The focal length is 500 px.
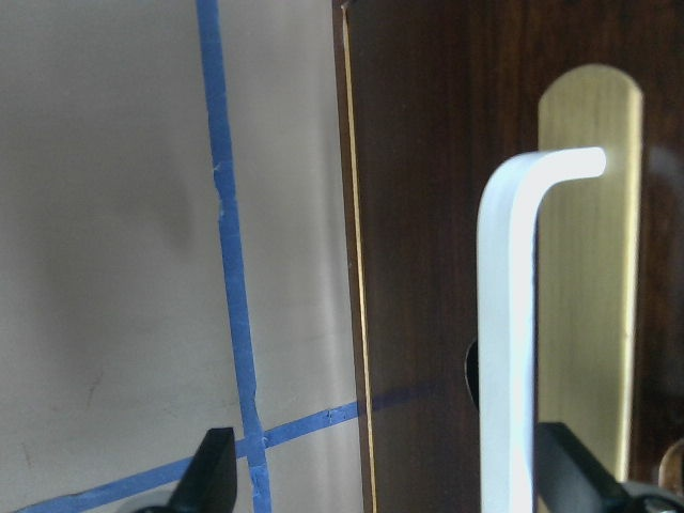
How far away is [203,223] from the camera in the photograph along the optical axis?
0.241 m

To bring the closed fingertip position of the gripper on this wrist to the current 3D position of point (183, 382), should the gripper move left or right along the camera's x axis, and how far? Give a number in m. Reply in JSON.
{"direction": "left", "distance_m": 0.093}

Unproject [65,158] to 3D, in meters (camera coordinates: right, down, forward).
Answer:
(-0.119, -0.042, 0.210)

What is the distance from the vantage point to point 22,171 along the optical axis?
20.4 centimetres

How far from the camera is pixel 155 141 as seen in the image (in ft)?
0.741

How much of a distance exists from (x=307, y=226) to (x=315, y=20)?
10.5 cm

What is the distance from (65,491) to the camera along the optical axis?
22.7cm

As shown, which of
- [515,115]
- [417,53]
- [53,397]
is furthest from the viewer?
[53,397]

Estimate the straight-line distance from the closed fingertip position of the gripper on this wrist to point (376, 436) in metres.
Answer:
0.124

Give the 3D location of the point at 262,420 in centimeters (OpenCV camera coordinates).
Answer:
(-4.5, 8.8, 26.9)

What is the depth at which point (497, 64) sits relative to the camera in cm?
16.1

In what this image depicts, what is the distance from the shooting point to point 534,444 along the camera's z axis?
0.429 feet

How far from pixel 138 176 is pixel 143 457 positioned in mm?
135

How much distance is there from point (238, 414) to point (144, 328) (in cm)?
6.8

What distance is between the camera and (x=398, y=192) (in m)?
0.224

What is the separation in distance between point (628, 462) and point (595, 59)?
10.7 cm

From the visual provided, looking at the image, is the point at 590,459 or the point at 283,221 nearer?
the point at 590,459

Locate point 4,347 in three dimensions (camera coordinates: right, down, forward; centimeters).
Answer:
(-14.4, 3.8, 20.9)

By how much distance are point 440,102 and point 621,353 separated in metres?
0.110

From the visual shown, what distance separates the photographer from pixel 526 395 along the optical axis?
4.98 inches

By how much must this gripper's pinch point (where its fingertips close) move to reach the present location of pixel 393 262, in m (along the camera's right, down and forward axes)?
(0.011, -0.056, 0.076)

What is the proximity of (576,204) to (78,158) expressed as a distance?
7.70 inches

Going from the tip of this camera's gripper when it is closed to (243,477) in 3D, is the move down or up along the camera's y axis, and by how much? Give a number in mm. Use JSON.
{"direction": "down", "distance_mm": 61}

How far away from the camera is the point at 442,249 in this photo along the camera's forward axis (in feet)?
0.659

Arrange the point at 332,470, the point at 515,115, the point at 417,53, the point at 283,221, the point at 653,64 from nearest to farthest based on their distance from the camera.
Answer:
1. the point at 653,64
2. the point at 515,115
3. the point at 417,53
4. the point at 283,221
5. the point at 332,470

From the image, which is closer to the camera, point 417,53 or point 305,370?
point 417,53

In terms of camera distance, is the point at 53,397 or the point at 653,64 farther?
the point at 53,397
